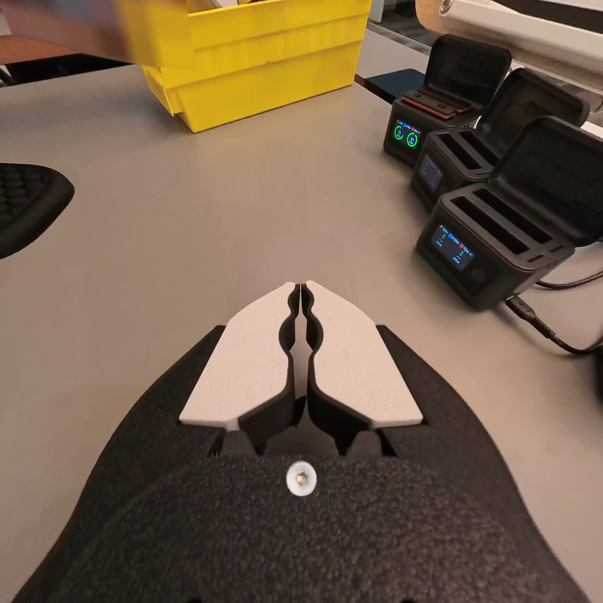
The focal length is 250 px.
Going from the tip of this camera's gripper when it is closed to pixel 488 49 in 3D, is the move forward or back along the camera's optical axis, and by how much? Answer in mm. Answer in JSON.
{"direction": "forward", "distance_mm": 65}

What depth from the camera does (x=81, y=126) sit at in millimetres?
346

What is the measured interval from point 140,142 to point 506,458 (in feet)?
1.52

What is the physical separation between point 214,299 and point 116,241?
0.389ft

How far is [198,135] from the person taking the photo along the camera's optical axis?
0.33 metres

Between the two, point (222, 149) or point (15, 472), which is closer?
point (15, 472)

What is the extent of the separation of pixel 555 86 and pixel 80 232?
39.0cm

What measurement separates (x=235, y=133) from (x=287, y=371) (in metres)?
0.36

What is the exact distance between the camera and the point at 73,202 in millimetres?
259

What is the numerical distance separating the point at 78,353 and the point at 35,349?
31mm

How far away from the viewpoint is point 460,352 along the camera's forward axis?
167 millimetres

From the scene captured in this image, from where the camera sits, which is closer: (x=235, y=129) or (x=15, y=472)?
(x=15, y=472)

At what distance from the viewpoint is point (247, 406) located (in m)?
0.07

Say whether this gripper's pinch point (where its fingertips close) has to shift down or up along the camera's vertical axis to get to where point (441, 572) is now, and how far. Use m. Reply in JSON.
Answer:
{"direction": "down", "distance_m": 0.050}

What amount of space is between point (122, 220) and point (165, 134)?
0.17m

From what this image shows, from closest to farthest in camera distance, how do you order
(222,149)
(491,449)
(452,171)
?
(491,449) < (452,171) < (222,149)

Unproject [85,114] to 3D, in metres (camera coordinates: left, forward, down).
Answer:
(0.311, 0.364, -0.269)

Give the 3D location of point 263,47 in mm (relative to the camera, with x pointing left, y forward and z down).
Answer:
(45, 298, -299)

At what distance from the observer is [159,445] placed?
58 mm

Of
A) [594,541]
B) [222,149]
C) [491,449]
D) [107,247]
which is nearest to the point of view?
[491,449]

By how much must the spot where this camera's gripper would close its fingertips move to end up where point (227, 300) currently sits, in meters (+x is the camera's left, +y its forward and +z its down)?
(0.057, 0.049, 0.008)

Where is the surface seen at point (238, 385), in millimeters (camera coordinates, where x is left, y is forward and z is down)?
(18, 73, 24)

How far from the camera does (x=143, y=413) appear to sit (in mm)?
65

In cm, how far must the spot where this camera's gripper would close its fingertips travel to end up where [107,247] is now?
19.5

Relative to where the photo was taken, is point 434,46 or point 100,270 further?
point 434,46

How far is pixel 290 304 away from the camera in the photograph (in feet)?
0.36

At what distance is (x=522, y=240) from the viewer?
152 millimetres
